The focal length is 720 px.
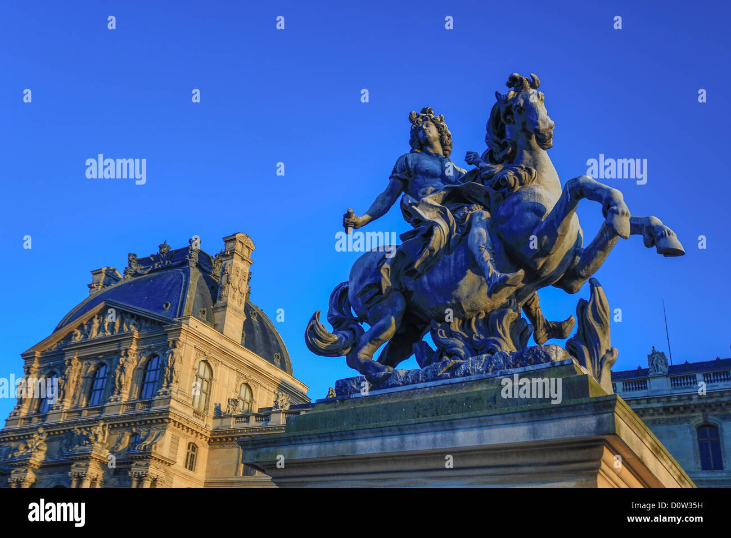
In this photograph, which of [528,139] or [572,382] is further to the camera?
[528,139]

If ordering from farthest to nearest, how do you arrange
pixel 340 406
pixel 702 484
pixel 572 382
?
pixel 702 484 → pixel 340 406 → pixel 572 382

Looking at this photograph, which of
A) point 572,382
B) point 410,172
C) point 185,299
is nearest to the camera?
point 572,382

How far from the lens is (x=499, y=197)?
573 cm

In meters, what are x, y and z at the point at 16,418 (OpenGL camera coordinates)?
(-24.24, -10.41, -49.97)

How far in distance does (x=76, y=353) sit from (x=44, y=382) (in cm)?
367

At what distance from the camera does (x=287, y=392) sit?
178 feet

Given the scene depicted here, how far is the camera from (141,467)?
39.7m

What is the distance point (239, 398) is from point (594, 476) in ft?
152

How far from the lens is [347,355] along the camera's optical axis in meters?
6.01

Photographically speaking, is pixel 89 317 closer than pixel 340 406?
No

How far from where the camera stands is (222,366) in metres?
48.2

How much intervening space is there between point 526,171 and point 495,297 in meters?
1.03

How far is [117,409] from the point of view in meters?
44.7

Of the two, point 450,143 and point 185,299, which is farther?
point 185,299

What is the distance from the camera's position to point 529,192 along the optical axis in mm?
5508

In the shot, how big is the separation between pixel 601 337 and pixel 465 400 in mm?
1168

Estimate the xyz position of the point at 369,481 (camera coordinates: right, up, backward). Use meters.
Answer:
(0.03, -1.44, -4.87)

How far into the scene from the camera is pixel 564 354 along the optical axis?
4773 millimetres

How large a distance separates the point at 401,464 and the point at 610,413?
1428 millimetres

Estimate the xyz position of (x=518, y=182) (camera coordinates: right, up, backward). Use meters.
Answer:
(1.20, 0.68, -5.62)

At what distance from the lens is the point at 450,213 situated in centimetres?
587

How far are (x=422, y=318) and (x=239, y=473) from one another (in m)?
38.5
